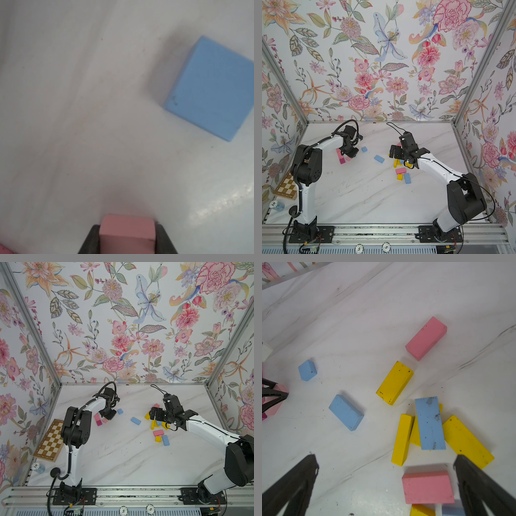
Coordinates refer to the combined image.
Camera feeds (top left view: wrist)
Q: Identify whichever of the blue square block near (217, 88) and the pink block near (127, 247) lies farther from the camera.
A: the pink block
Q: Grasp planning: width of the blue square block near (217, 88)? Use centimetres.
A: ~3.1 cm
